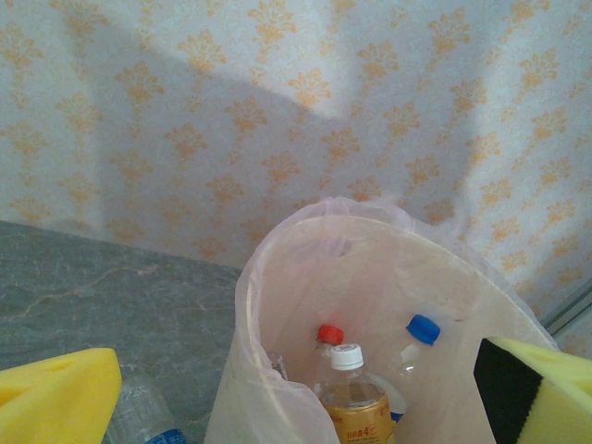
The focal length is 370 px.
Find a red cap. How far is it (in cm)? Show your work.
Pixel: (331, 335)
Opposite edges: (318, 330), (342, 338)
Span in pixels = √((342 - 318)² + (338 - 330)²) = 25 px
Actual span ≈ 3.0 cm
Depth = focal length × actual span / span in pixels = 370 × 3.0 / 25 = 44.4 cm
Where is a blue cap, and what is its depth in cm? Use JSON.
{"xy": [422, 327], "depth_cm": 37.1}
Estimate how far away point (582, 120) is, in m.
0.54
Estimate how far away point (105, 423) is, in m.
0.09
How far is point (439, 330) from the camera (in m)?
0.37
